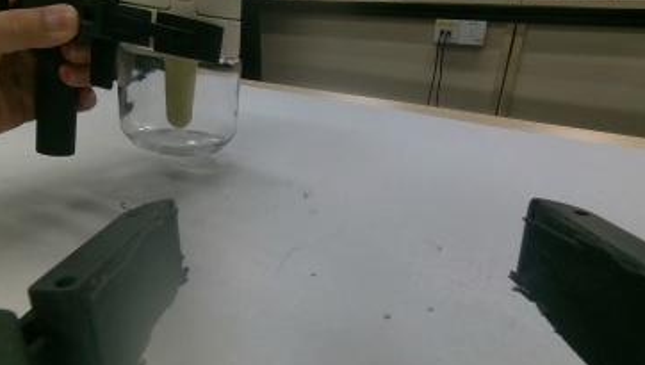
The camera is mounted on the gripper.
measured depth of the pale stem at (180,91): 26 cm
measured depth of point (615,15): 116 cm
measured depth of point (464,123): 43 cm
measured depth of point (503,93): 139 cm
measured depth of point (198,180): 31 cm
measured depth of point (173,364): 16 cm
